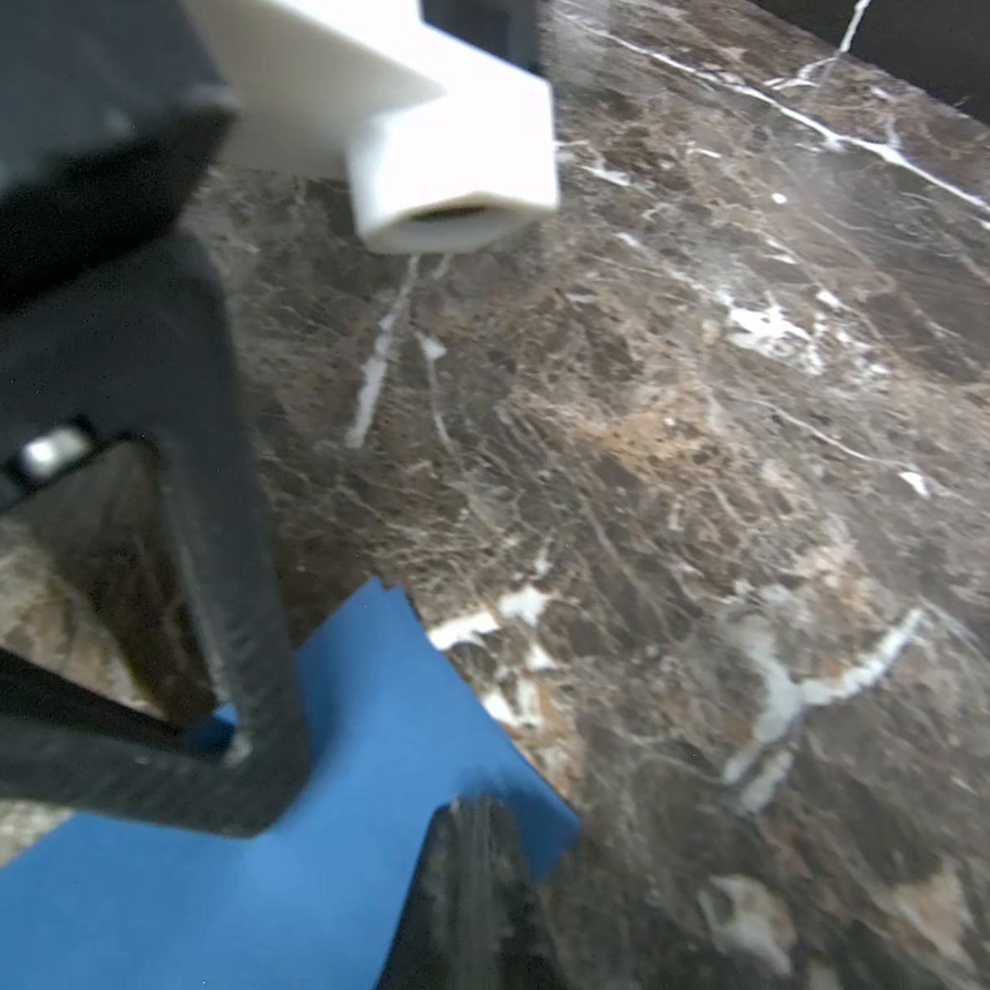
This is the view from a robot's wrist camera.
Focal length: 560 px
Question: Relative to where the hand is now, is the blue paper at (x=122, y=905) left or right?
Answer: That's left.

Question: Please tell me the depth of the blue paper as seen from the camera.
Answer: Depth: 91 millimeters.

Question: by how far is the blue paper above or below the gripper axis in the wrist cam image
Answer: Target offset 7 millimeters down.

